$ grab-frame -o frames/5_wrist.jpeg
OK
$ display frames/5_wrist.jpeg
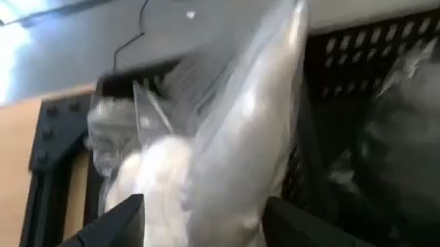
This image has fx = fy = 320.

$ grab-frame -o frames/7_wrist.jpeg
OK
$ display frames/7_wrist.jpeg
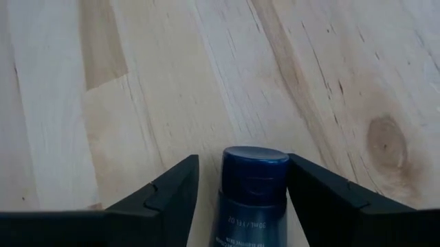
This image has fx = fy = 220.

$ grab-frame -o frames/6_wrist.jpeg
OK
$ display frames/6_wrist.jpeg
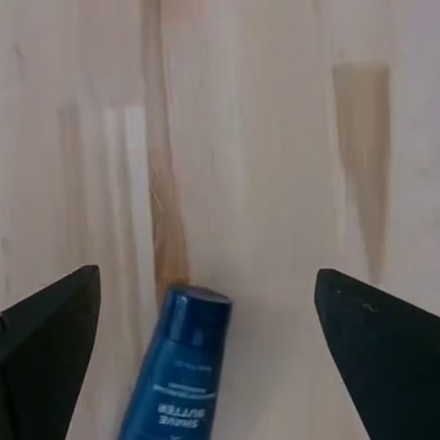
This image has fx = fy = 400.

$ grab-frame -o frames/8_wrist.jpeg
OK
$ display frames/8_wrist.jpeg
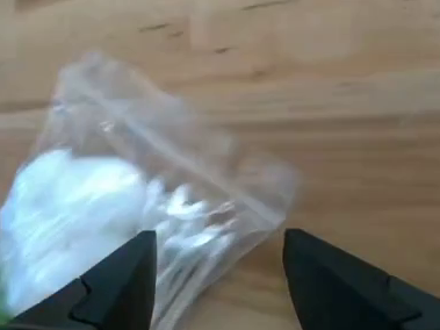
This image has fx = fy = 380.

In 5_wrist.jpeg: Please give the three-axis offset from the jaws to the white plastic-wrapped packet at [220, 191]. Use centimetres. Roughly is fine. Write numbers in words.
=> One centimetre right / one centimetre up / zero centimetres back
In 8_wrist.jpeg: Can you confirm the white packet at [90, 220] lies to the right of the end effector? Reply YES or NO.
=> NO
